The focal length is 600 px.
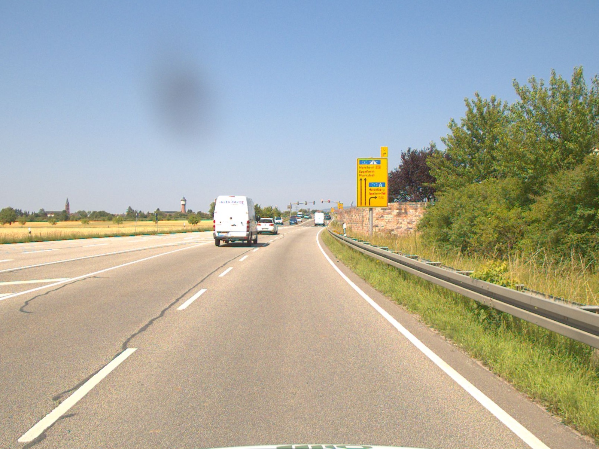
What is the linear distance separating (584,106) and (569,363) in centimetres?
1504

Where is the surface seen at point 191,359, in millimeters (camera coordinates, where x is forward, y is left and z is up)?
(6579, 1180, -1407)

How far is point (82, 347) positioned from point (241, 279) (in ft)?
26.9

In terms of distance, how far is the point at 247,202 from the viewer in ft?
104

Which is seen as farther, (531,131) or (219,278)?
(531,131)

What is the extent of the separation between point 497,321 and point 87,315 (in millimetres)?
6119

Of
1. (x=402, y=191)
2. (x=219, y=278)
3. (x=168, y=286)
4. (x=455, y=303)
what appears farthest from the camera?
(x=402, y=191)

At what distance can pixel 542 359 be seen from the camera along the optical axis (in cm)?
619

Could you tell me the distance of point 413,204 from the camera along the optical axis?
40.3 meters

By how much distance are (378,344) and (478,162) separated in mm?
21453

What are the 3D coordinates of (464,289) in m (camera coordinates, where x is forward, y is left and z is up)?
(8.96, -2.44, -0.92)

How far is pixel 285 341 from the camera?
7.74 m

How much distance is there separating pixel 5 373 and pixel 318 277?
10979 mm

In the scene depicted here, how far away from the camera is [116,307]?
1047 cm

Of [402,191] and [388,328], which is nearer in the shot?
[388,328]

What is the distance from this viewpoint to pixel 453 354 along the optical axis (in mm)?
7012

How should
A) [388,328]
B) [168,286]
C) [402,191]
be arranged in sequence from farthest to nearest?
[402,191]
[168,286]
[388,328]

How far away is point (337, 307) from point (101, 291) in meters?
5.13

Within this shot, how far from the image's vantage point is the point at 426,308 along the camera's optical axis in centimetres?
996

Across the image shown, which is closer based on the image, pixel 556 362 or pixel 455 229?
pixel 556 362

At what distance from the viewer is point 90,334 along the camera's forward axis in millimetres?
7900

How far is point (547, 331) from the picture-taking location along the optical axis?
22.2 feet

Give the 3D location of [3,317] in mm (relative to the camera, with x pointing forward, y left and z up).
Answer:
(9212, 4533, -1352)
